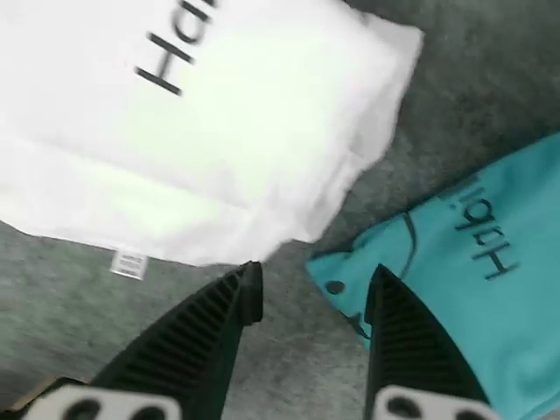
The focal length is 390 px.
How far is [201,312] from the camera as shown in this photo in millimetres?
104

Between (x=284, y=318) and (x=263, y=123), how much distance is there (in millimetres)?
127

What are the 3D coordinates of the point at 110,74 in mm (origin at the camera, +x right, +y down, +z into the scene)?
(-70, -54, 156)

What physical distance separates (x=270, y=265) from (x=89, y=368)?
0.141 m

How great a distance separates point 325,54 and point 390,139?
61 millimetres

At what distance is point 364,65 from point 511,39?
76mm

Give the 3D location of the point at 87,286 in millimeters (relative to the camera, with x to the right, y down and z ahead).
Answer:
(-117, 44, 231)

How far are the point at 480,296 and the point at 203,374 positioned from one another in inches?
6.73

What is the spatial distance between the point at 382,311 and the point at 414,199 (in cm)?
11.5

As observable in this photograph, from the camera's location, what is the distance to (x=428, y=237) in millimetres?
195

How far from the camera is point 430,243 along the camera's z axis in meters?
0.197

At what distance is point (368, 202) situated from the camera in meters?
0.207

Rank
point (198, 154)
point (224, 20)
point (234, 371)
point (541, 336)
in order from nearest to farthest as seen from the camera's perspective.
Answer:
point (224, 20), point (198, 154), point (541, 336), point (234, 371)

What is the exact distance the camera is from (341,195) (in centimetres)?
19.5

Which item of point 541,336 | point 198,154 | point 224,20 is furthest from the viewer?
point 541,336

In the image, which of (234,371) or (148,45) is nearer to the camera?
(148,45)

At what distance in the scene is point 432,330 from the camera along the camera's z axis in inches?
3.76

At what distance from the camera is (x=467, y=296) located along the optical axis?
20.9 cm

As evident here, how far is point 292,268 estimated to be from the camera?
8.83 inches

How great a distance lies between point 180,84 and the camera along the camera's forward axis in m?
0.158

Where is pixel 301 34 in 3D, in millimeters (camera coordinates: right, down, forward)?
(5, -66, 149)

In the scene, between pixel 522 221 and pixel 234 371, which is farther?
pixel 234 371

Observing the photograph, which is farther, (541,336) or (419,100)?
(541,336)
